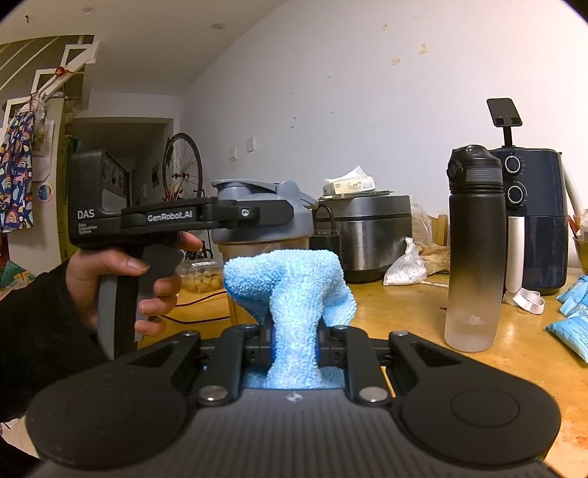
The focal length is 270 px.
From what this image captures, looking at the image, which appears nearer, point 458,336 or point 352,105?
point 458,336

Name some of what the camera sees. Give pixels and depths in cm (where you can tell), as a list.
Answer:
- light blue cloth [290, 279]: 11.0 cm
- rice cooker [368, 235]: 60.4 cm
- dark air fryer [529, 221]
- black water bottle [474, 250]
- lid [257, 195]
- wooden table [404, 305]: 46.0 cm

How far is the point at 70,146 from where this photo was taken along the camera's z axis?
5.801 feet

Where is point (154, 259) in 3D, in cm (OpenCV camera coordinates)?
(-12.0, 1.1, 21.9)

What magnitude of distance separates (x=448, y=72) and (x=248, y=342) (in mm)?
1146

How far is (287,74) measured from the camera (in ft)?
4.500

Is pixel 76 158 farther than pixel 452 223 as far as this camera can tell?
No

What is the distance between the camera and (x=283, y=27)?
52.10 inches

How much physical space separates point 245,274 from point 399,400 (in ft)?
0.260

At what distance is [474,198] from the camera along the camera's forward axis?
24.8 cm

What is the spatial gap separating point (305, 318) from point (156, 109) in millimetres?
3094

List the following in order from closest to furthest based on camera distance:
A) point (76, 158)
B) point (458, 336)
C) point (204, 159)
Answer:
point (76, 158)
point (458, 336)
point (204, 159)

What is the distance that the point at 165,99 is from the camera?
7.952ft

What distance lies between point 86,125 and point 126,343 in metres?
3.088

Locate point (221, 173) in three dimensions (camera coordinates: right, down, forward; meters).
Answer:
(-0.537, -0.569, 2.006)

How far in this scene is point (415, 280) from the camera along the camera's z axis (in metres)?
0.585

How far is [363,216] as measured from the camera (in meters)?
0.595

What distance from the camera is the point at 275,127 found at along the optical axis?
4.935ft
